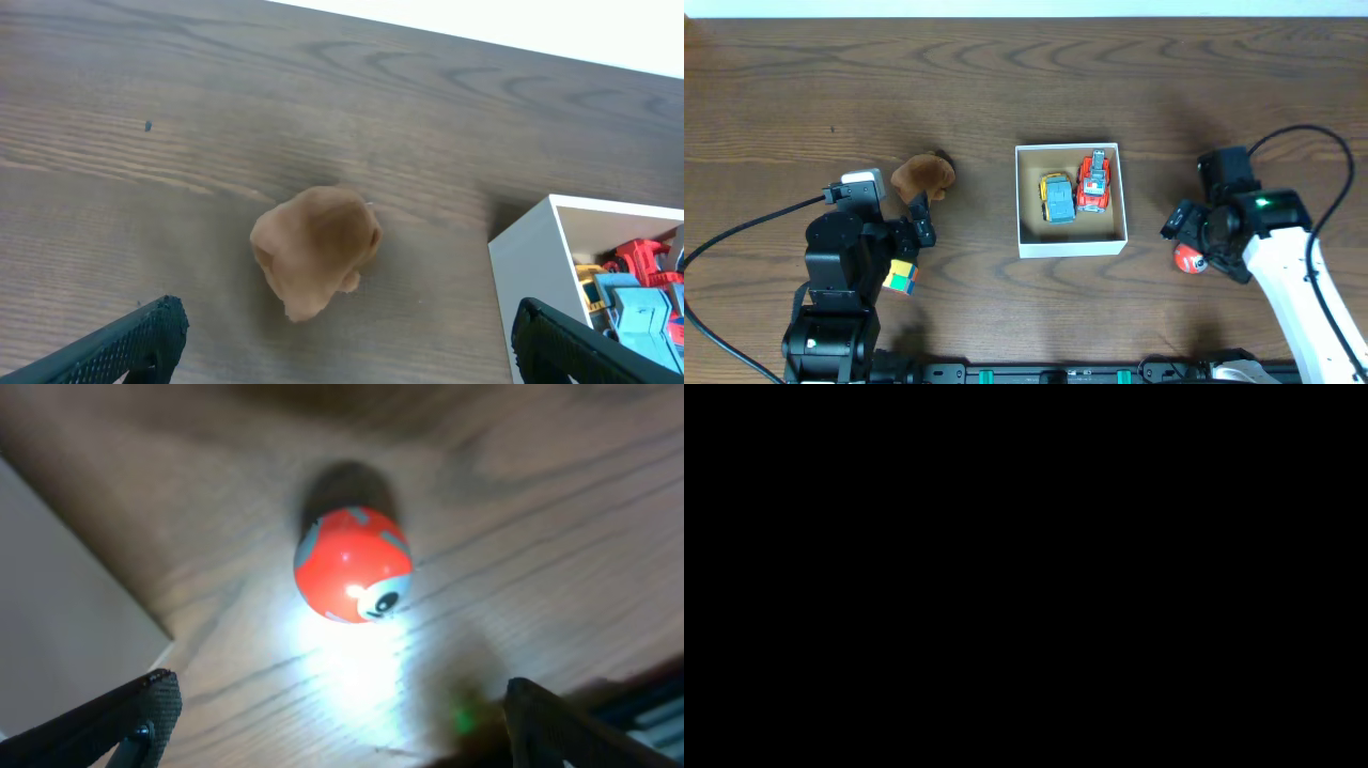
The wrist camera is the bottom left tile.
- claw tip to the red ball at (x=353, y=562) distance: 7 centimeters
